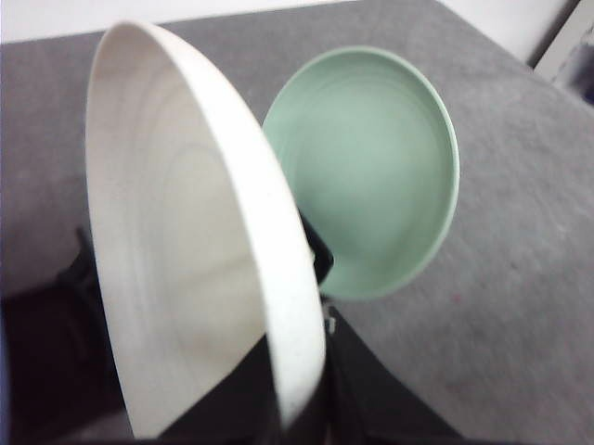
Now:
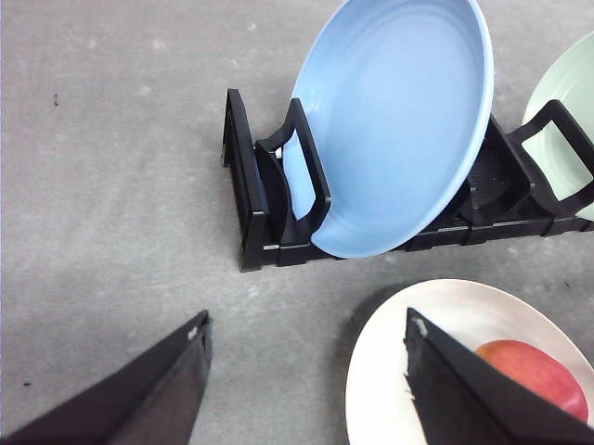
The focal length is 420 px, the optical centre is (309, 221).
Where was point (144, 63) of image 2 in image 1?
out of view
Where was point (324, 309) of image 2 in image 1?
out of view
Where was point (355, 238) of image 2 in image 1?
out of view
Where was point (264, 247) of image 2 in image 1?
out of view
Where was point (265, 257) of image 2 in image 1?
out of view
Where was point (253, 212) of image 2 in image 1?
out of view
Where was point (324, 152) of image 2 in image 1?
out of view
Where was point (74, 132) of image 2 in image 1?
out of view
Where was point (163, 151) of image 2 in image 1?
out of view
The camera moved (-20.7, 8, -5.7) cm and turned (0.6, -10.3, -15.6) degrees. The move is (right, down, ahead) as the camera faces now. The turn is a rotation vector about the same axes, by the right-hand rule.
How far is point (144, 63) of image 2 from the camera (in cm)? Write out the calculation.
In image 1: out of view, so can't triangulate
Depth ≈ 43.9 cm
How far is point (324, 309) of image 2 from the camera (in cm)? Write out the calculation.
In image 1: out of view, so can't triangulate
Depth ≈ 33.2 cm
